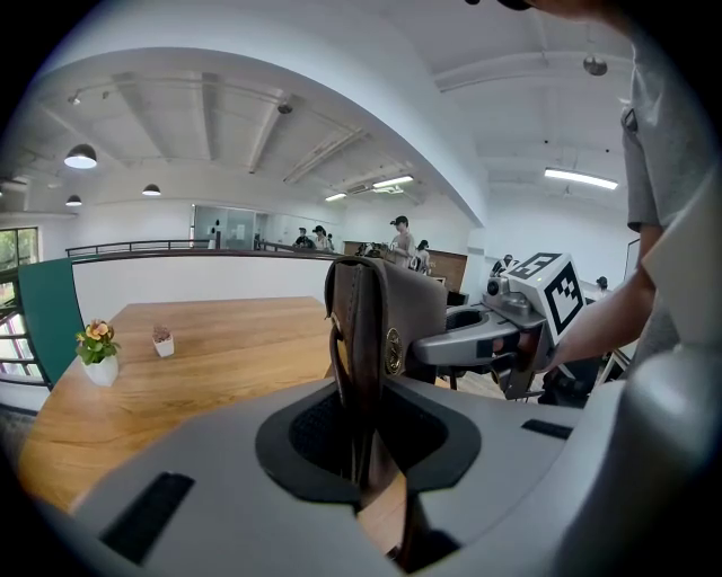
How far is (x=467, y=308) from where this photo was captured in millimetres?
195

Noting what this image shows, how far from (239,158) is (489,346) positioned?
6735 millimetres

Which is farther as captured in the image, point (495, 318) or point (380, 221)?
point (380, 221)

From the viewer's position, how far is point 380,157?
3.57 meters

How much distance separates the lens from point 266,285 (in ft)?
2.90

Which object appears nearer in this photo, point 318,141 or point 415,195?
point 318,141

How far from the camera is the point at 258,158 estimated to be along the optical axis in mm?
3702

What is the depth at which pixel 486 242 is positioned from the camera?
135.44 inches

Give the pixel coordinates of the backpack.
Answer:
(386, 320)

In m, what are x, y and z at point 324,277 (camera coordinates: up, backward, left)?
(0.073, -1.109, 0.242)

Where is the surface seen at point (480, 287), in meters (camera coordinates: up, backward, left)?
(0.023, -3.660, -2.898)

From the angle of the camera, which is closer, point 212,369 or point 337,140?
point 212,369

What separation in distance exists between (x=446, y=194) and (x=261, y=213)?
243.19 inches

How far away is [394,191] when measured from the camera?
13.654 feet

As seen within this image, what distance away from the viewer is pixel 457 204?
2555mm

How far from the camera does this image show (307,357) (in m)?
0.47

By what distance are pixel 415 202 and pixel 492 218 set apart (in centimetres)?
226.7

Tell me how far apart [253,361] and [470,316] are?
19.83 inches
